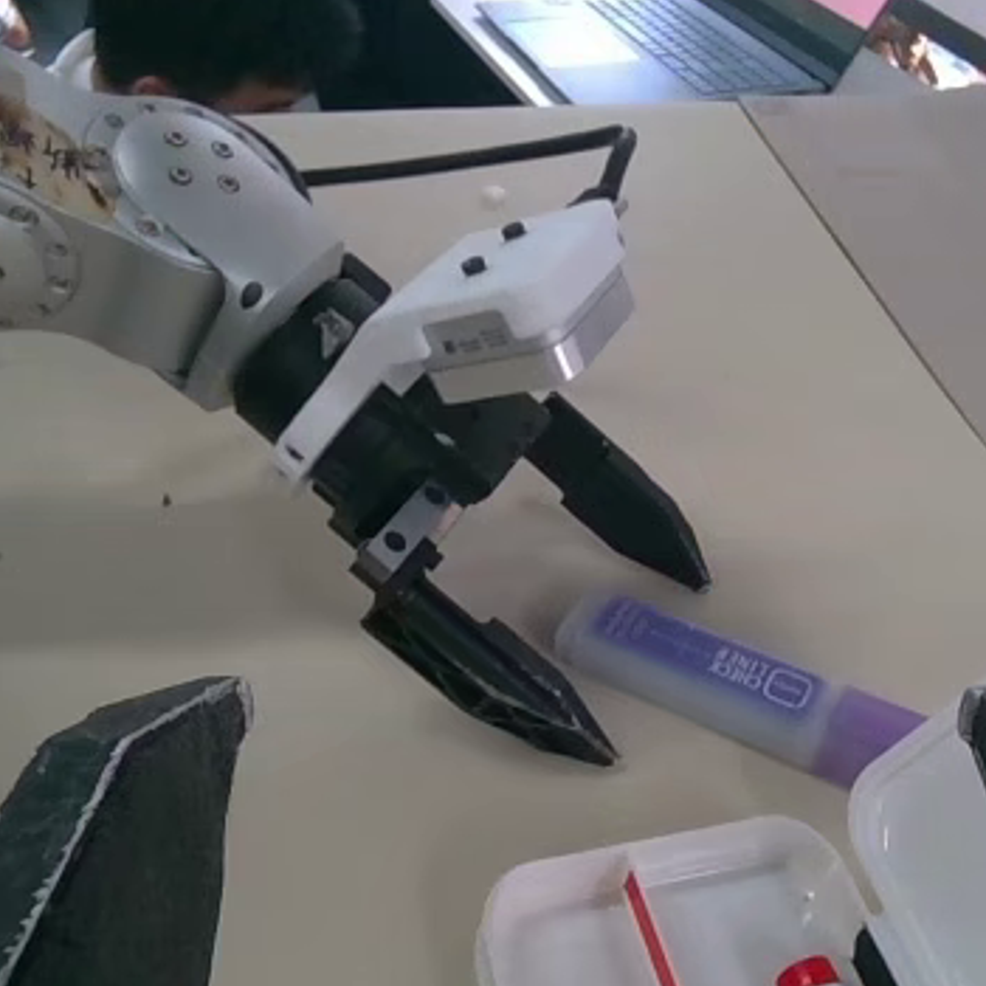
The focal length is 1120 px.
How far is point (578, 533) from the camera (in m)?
0.357
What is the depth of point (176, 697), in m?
0.089
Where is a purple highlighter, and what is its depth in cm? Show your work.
Position in the image: (747, 694)
Edge pixels: (716, 732), (751, 649)
Span in the image = √((751 − 716)² + (732 − 649)²) = 90 px
Actual span ≈ 2.5 cm
Depth = focal length × actual span / span in the image = 1120 × 2.5 / 90 = 31.1 cm
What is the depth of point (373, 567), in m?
0.278
